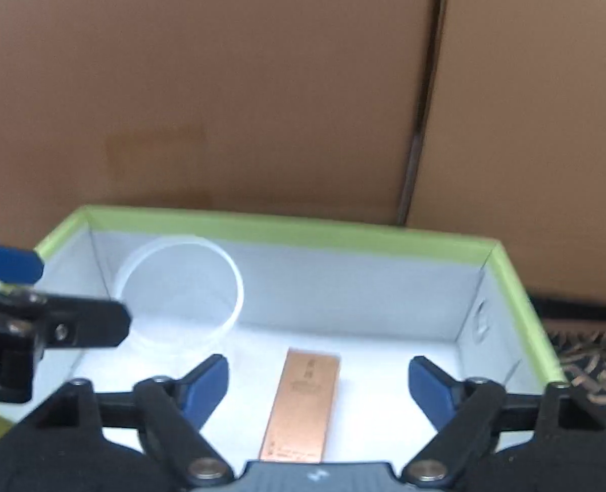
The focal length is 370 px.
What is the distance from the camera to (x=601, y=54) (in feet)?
0.627

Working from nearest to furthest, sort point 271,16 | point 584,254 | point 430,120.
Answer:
point 271,16
point 430,120
point 584,254

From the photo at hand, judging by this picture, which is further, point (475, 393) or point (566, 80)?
point (566, 80)

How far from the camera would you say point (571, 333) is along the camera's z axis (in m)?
0.351

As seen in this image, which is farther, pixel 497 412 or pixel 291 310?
pixel 291 310

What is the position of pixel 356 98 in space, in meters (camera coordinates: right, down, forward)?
(0.034, -0.097, 0.235)

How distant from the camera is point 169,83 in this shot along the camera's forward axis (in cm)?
22.9

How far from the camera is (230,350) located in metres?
0.263

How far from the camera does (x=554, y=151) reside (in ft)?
0.790

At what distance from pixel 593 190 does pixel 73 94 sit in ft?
1.389

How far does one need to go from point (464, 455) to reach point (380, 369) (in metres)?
0.206

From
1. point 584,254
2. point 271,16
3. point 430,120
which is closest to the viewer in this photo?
point 271,16

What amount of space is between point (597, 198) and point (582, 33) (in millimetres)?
144

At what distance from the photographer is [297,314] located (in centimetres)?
27.1

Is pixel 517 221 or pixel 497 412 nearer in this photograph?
pixel 497 412

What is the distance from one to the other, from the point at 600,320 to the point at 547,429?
1.338 feet

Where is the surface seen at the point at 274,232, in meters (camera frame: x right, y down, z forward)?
(-0.017, -0.008, 0.238)

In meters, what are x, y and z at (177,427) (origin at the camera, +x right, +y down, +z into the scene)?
(-0.026, 0.037, 0.069)

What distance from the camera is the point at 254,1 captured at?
200 mm

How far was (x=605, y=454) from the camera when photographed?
0.148 feet

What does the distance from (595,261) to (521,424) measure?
1.040 ft

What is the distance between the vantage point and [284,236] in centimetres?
23.9

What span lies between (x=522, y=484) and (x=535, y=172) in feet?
0.889
